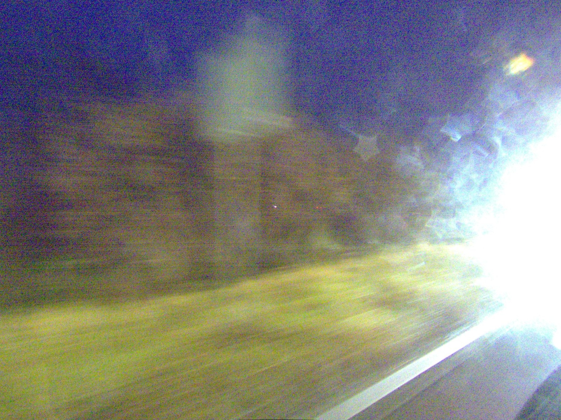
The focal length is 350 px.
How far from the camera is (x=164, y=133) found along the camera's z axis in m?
7.02

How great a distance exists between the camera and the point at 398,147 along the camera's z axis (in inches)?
482

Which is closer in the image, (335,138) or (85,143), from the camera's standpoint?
(85,143)

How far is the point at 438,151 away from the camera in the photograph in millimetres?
13881

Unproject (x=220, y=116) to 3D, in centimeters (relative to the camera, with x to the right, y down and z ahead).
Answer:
(-64, -97, 375)

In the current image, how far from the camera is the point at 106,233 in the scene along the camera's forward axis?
5.53m

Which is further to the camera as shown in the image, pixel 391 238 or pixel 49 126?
pixel 391 238

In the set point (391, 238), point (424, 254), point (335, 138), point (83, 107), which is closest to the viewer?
point (83, 107)

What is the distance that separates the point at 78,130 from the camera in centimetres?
623

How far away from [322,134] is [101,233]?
900 centimetres

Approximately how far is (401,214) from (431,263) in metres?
7.06

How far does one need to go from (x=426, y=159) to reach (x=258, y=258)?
7.27 m

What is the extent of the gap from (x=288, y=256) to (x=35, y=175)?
5.67m

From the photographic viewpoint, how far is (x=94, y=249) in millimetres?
5175

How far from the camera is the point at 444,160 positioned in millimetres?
13192

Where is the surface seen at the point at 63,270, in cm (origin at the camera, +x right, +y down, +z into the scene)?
(-332, 88, 531)

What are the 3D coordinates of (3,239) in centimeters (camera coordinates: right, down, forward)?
(-551, 57, 690)

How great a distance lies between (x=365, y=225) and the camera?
1472 cm

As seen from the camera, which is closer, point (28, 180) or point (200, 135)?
point (28, 180)

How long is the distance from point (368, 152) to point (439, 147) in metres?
2.91

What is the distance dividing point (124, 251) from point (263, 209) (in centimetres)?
389

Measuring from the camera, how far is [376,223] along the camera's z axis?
49.1 feet

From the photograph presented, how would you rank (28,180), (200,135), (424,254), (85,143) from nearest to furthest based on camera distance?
(28,180)
(85,143)
(424,254)
(200,135)
